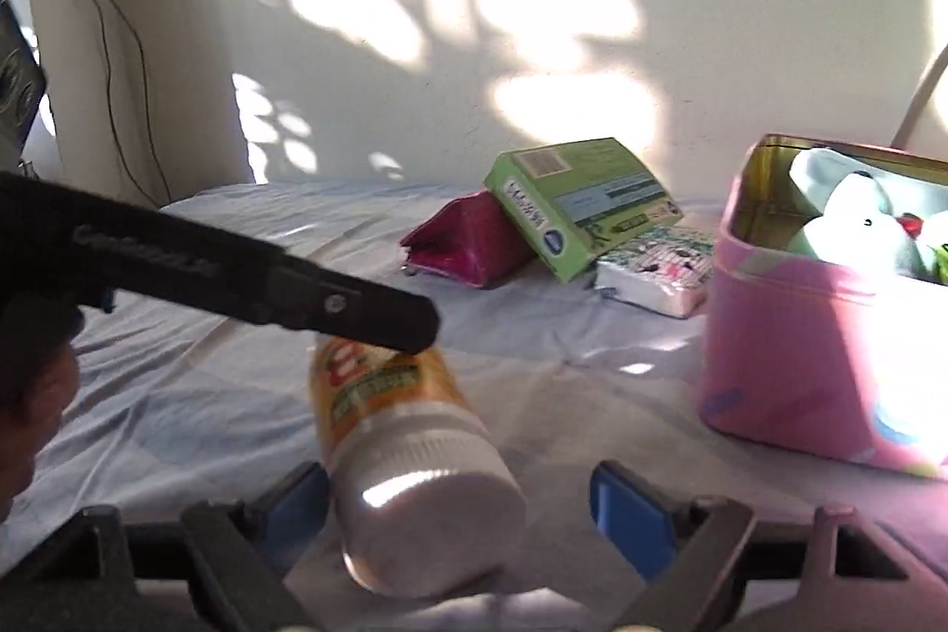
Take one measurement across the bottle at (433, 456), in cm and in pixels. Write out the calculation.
True size ≈ 3.9 cm
Edge pixels: (331, 478), (490, 444)
Size in pixels = √((490 - 331)² + (478 - 444)²) = 163 px
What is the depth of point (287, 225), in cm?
49.4
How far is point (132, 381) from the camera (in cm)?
27.8
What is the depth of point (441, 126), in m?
0.55
